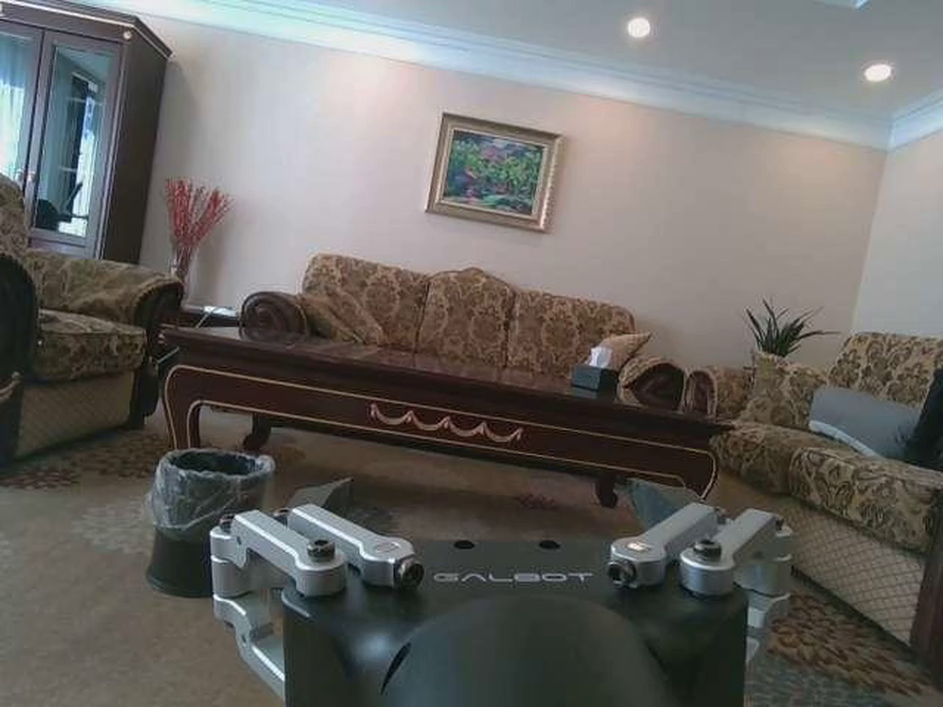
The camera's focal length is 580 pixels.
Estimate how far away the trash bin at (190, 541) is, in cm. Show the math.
Actual span ≈ 32.3 cm
Opposite edges: (173, 594), (221, 451)
Span in the image = √((221 - 173)² + (594 - 451)²) = 151 px
Depth = focal length · actual span / span in the image = 580 · 32.3 / 151 = 124.1 cm
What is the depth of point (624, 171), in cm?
371.0
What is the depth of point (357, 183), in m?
3.66
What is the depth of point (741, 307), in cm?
377.2
